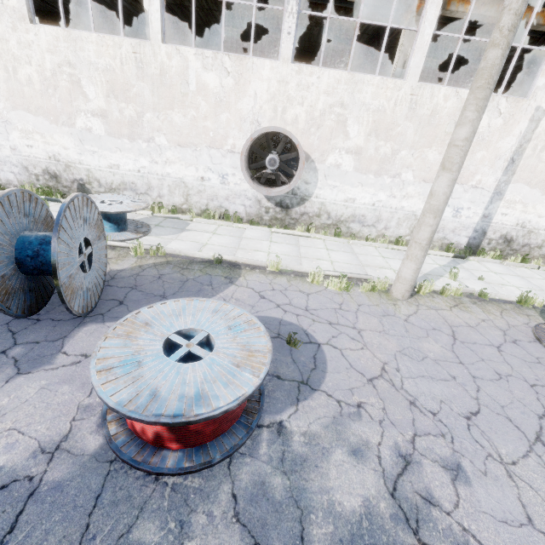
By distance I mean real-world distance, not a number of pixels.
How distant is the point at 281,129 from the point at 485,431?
29.4ft

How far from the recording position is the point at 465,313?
6.79 meters

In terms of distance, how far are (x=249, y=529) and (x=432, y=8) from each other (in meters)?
12.4

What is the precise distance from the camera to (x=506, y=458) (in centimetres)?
354

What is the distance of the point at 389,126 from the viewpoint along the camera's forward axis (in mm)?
9281

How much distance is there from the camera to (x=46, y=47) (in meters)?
8.72

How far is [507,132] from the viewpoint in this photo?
9.21 metres

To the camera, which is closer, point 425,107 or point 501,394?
point 501,394

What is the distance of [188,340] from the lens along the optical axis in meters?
3.77

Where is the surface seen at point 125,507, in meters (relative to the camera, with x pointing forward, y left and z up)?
(2.60, 1.40, -2.25)

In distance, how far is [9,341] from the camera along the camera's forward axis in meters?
4.17

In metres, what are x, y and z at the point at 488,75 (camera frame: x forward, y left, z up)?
(4.93, -3.91, 3.57)

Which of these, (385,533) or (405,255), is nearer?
(385,533)

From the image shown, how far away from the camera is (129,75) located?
896cm

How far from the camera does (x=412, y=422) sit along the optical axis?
3836mm

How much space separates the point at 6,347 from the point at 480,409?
7263 millimetres

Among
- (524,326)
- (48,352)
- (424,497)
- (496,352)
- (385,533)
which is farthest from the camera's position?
(524,326)

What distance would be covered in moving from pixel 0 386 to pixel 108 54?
397 inches

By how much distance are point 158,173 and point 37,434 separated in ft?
30.5

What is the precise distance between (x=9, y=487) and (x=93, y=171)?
10.7 m

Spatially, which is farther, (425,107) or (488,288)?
(425,107)

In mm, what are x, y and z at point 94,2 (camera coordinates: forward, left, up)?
(19609, 12777, 19395)

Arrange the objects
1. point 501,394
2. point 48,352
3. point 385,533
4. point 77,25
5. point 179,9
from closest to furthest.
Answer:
1. point 385,533
2. point 48,352
3. point 501,394
4. point 179,9
5. point 77,25
